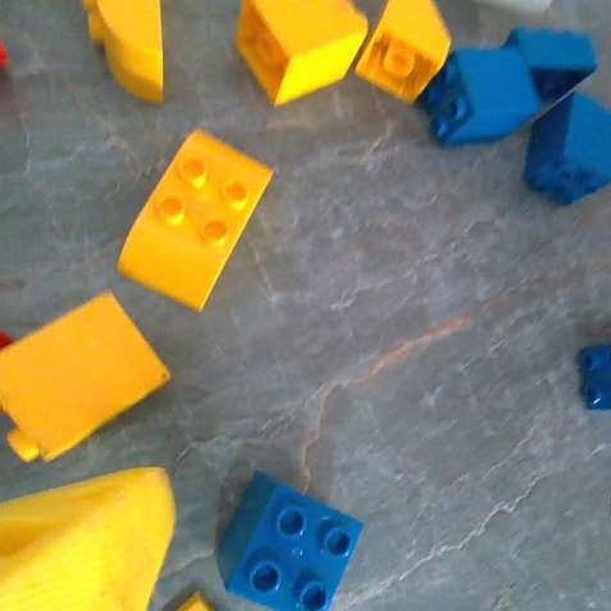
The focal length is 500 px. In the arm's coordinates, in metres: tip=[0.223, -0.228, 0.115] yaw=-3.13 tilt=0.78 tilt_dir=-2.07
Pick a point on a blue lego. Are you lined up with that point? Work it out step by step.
Blue lego: at (284, 553)
Spot straight below the gripper: (269, 454)
Gap right in the picture: about -0.003 m
Gap up in the picture: about -0.026 m
Picture right, in the arm's axes = (cos(yaw), sin(yaw)) = (cos(-3.13), sin(-3.13)) = (-1.000, -0.012)
Picture up, in the arm's axes = (-sin(yaw), cos(yaw)) = (0.012, -1.000)
Move = gap right * picture right + gap up * picture up = -0.003 * (-1.000, -0.012) + (-0.026) * (0.012, -1.000) = (0.003, 0.026) m
Target = tip + move = (0.223, -0.228) + (0.003, 0.026) = (0.226, -0.202) m
Distance to move = sqrt(0.003^2 + 0.026^2) = 0.026 m
Lined up (within 0.02 m)? 0.026 >= 0.02, so no
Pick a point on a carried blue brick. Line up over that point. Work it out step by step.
Carried blue brick: at (573, 152)
Spot straight below the gripper: (269, 454)
Gap right in the picture: about 0.130 m
Gap up in the picture: about 0.134 m
Picture right, in the arm's axes = (cos(yaw), sin(yaw)) = (cos(-3.13), sin(-3.13)) = (-1.000, -0.012)
Picture up, in the arm's axes = (-sin(yaw), cos(yaw)) = (0.012, -1.000)
Move = gap right * picture right + gap up * picture up = 0.130 * (-1.000, -0.012) + 0.134 * (0.012, -1.000) = (-0.128, -0.136) m
Target = tip + move = (0.223, -0.228) + (-0.128, -0.136) = (0.095, -0.364) m
Distance to move = sqrt((-0.128)^2 + (-0.136)^2) = 0.187 m
Lined up before moving (within 0.02 m)? 0.187 >= 0.02, so no
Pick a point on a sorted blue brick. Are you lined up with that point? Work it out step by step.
Sorted blue brick: at (559, 57)
Spot straight below the gripper: (269, 454)
Gap right in the picture: about 0.127 m
Gap up in the picture: about 0.184 m
Picture right, in the arm's axes = (cos(yaw), sin(yaw)) = (cos(-3.13), sin(-3.13)) = (-1.000, -0.012)
Picture up, in the arm's axes = (-sin(yaw), cos(yaw)) = (0.012, -1.000)
Move = gap right * picture right + gap up * picture up = 0.127 * (-1.000, -0.012) + 0.184 * (0.012, -1.000) = (-0.125, -0.186) m
Target = tip + move = (0.223, -0.228) + (-0.125, -0.186) = (0.098, -0.414) m
Distance to move = sqrt((-0.125)^2 + (-0.186)^2) = 0.224 m
Lined up (within 0.02 m)? 0.224 >= 0.02, so no
